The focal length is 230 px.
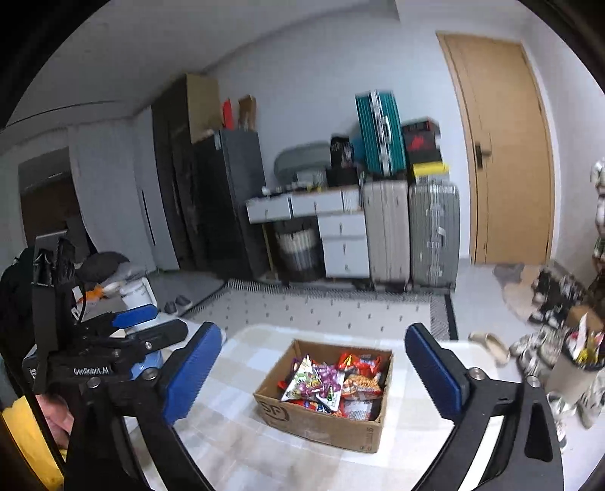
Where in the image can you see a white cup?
(575, 374)

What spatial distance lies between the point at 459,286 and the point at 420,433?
5.282 ft

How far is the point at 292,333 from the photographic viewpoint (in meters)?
0.623

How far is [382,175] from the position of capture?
4.847 ft

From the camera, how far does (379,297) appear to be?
1651mm

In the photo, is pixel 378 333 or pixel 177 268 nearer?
pixel 378 333

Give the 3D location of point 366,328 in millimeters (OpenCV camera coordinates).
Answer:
(332, 410, 1360)

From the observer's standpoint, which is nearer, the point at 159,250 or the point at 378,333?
the point at 378,333

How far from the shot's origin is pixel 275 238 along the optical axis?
2.007 m

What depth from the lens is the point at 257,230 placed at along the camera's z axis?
6.696 ft

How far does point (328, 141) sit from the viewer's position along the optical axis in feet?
6.158

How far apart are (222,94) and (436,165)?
234.8 cm

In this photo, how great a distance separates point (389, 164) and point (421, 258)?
69.3 cm

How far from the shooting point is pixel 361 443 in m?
0.254

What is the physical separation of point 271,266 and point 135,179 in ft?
8.218

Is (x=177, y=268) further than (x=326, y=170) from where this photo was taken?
Yes

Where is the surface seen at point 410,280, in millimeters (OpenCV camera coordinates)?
(738, 140, 1630)

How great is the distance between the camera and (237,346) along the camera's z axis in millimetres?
590
